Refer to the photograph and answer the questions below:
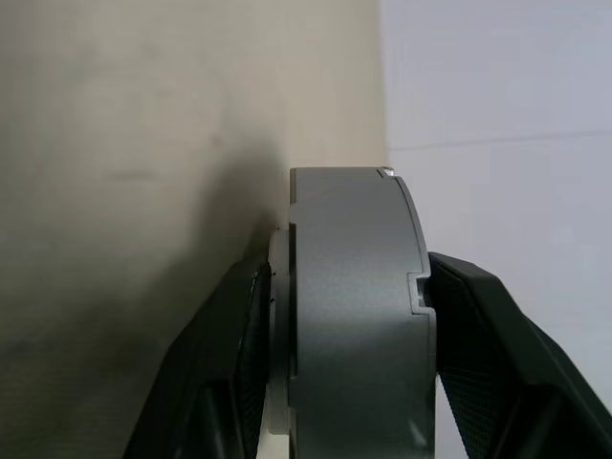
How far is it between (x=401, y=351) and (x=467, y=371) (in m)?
0.013

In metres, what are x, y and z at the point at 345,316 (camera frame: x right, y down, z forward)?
(0.008, 0.016, 0.073)

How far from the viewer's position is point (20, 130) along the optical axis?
6.4 cm

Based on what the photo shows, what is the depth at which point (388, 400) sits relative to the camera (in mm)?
72

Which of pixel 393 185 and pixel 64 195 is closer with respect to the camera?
pixel 64 195

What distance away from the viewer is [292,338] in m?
0.074

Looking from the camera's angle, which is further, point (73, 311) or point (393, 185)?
point (393, 185)

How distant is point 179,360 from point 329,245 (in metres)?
0.037

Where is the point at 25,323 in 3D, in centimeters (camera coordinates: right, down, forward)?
(-4.8, 1.6, 6.3)

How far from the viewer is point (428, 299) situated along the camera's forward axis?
0.259 feet

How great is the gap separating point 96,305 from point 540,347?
3.17 inches

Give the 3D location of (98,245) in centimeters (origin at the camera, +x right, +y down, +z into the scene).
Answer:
(-4.1, 0.3, 7.4)

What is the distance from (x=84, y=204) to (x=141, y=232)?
1.3 cm

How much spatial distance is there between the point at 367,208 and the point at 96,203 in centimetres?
5.8

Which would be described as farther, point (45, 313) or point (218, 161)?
point (218, 161)

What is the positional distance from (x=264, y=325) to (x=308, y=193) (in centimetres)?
3.3

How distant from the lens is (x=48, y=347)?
66 millimetres

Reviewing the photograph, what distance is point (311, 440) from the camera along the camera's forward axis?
7.2 cm

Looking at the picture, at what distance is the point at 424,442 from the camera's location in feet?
0.238

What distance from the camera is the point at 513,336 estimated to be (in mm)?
63

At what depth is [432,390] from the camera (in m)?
0.073
